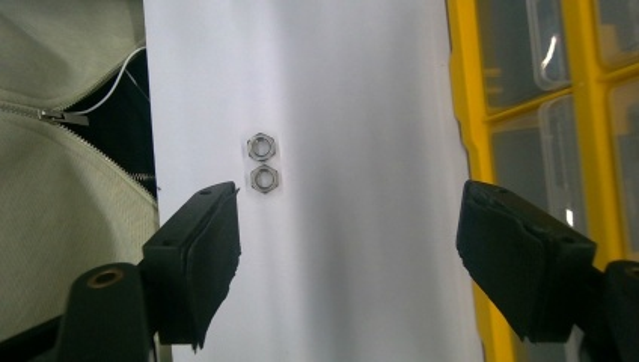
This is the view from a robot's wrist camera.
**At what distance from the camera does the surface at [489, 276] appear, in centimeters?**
8 cm.

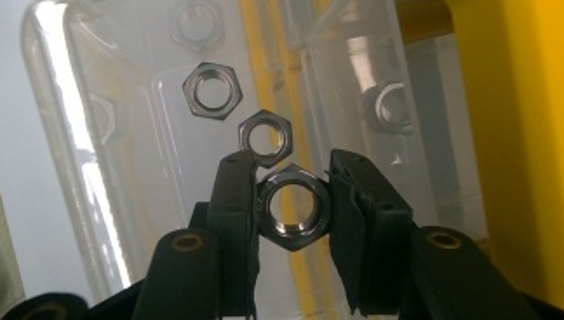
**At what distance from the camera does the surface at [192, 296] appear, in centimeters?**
6 cm.

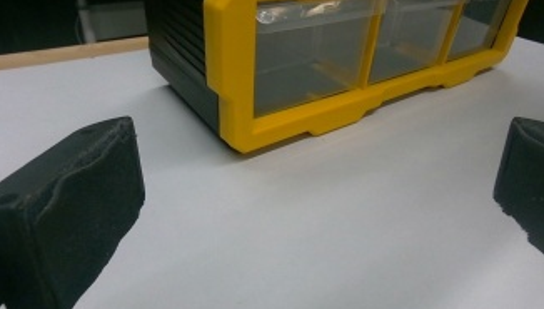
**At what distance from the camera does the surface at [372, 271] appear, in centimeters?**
19 cm.

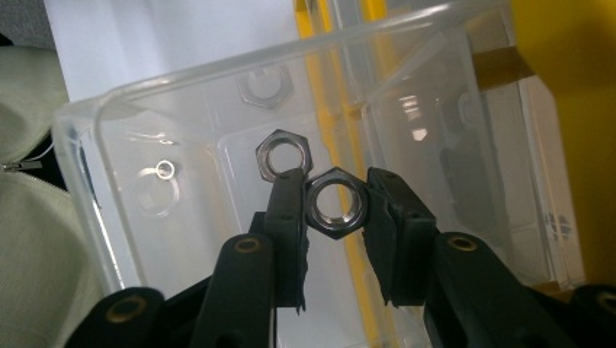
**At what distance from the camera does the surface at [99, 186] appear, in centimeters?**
34 cm.

